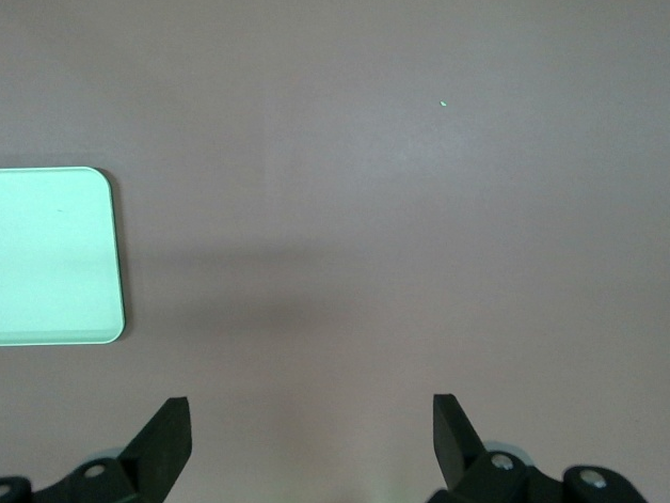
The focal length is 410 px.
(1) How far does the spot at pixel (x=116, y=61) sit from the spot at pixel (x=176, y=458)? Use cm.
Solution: 60.1
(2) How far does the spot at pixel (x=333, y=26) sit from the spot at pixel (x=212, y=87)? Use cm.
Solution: 18.5
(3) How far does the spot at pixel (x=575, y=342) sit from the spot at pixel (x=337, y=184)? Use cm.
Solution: 43.4
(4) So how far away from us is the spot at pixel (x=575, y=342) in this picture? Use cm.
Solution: 62.2
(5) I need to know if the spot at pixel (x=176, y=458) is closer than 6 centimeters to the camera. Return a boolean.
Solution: False
